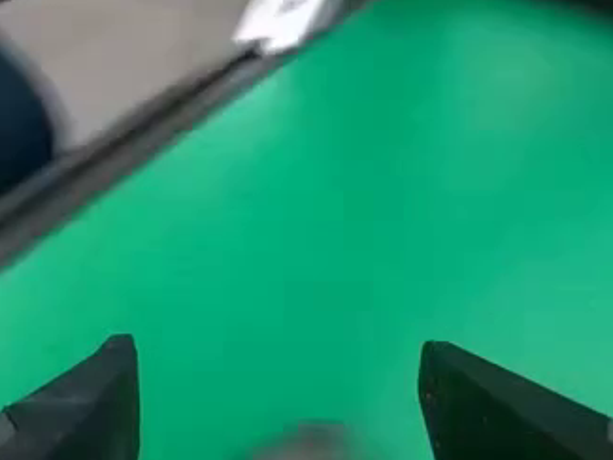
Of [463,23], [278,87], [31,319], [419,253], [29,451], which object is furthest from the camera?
[463,23]

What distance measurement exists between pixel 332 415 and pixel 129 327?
5.3 centimetres

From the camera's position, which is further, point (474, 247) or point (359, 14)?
point (359, 14)

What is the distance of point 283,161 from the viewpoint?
19.7 centimetres

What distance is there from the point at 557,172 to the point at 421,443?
11.5 centimetres

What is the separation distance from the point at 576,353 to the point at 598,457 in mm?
99

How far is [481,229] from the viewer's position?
0.620ft

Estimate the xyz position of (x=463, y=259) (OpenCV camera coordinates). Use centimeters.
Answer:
(4.3, 0.9, 17.9)

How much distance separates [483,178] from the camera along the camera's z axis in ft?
0.674

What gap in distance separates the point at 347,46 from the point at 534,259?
11.9cm

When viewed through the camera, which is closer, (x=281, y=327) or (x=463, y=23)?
(x=281, y=327)

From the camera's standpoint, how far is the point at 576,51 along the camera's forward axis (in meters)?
0.272

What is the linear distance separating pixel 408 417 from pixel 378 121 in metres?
0.112

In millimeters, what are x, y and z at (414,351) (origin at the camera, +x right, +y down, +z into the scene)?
(26, 30, 154)

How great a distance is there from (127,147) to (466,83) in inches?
5.21

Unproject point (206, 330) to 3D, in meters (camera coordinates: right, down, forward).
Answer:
(-0.025, 0.025, 0.148)

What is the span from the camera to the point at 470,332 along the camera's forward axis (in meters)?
0.161

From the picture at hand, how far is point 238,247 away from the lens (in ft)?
0.553

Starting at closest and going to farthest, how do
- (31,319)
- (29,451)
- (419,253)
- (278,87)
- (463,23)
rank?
(29,451)
(31,319)
(419,253)
(278,87)
(463,23)

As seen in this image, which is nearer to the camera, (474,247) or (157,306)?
(157,306)

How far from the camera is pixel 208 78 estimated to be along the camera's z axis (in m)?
0.225

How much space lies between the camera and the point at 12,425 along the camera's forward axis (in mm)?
67

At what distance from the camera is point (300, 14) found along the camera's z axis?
0.239 metres
